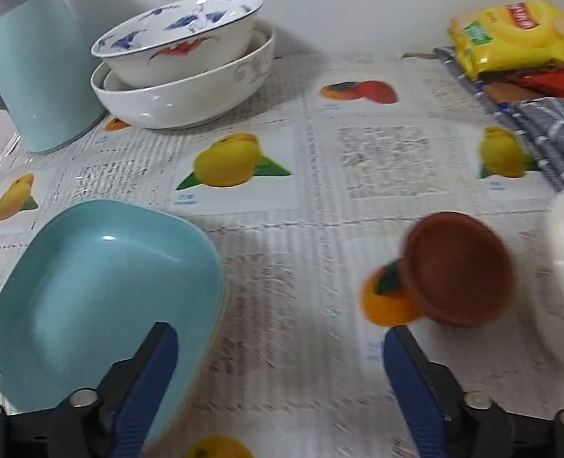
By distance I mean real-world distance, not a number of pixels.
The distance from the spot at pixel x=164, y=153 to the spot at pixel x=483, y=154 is 287 millimeters.
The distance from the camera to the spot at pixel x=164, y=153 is 304 millimeters.
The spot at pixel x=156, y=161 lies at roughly 297 millimeters from the camera.
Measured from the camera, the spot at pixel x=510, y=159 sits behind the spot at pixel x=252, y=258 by 42 millimeters.
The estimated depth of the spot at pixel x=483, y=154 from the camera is 270 millimeters.
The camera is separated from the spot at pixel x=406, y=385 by 89 millimeters.
